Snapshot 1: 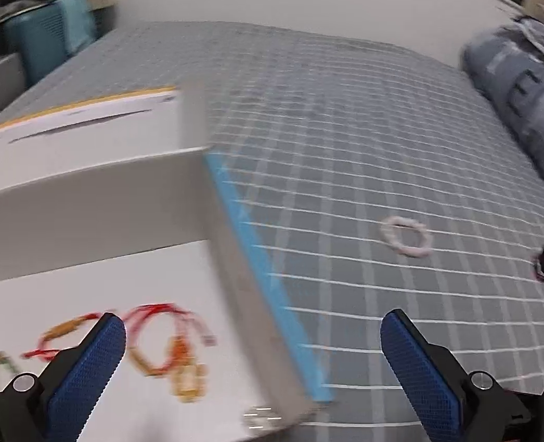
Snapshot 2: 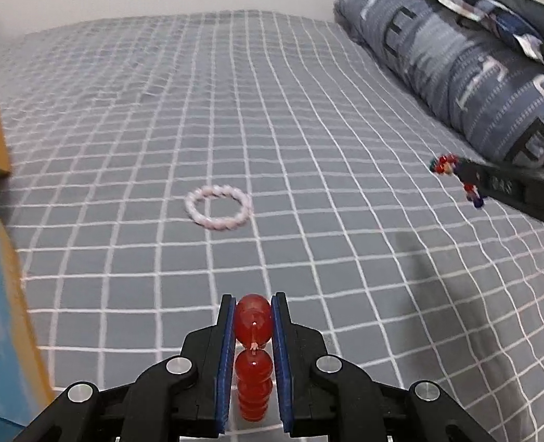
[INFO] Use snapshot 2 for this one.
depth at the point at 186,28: 86.5 centimetres
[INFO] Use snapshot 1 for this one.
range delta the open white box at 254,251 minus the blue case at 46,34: -52.1 centimetres
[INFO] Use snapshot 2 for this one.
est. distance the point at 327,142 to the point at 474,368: 39.1 centimetres
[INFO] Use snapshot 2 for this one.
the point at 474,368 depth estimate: 24.6 centimetres
